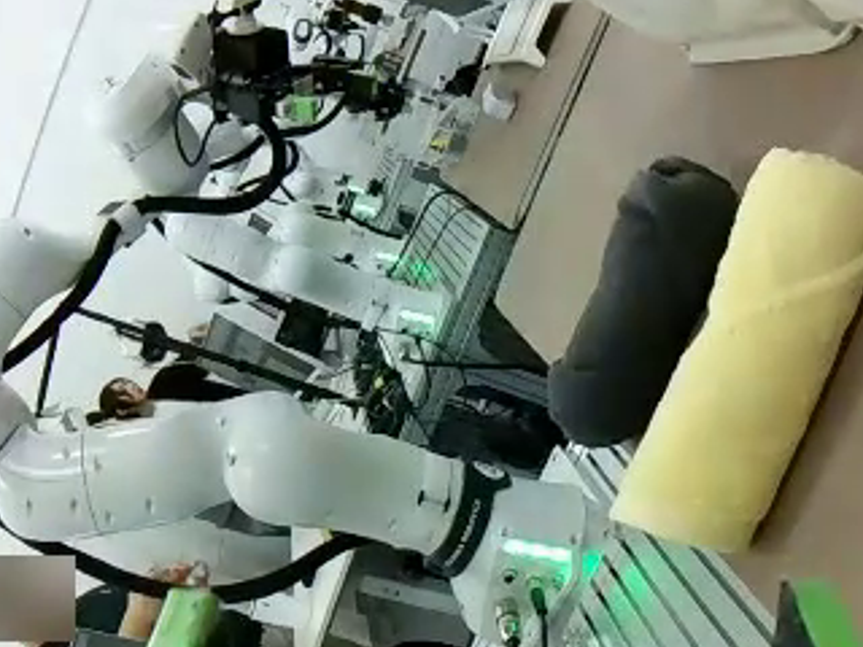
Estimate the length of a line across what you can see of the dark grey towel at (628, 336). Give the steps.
True size ≈ 20.5 cm
Edge pixels: (585, 442), (699, 165)
Apparent size = √((699 - 585)² + (442 - 165)²) = 300 px
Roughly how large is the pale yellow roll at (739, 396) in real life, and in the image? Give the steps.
True size ≈ 21.1 cm
Edge pixels: (679, 540), (837, 165)
Apparent size = √((837 - 679)² + (540 - 165)²) = 407 px
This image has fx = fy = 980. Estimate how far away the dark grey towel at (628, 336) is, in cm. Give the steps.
Depth = focal length · true size / apparent size = 980 · 20.5 / 300 = 67.0 cm
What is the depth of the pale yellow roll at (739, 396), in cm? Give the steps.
Depth = focal length · true size / apparent size = 980 · 21.1 / 407 = 50.8 cm
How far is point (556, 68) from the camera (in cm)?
216.0
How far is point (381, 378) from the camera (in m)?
2.272
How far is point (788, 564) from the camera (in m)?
0.489
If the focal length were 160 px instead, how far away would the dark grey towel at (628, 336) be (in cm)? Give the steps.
Depth = focal length · true size / apparent size = 160 · 20.5 / 300 = 10.9 cm
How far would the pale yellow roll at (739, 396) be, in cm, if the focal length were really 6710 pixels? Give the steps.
Depth = focal length · true size / apparent size = 6710 · 21.1 / 407 = 347.9 cm
